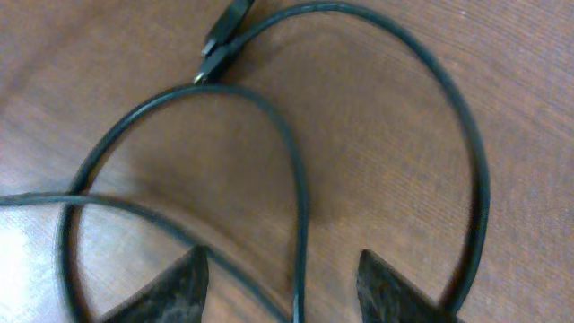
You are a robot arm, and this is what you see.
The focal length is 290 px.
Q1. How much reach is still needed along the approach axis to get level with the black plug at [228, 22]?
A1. Around 4.4 in forward.

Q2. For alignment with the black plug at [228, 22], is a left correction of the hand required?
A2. yes

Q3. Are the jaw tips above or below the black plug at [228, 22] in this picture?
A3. In the picture, the jaw tips are below the black plug at [228, 22].

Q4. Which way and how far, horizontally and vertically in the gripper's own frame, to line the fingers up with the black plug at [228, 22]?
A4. Go 1.3 in left and 2.9 in up.

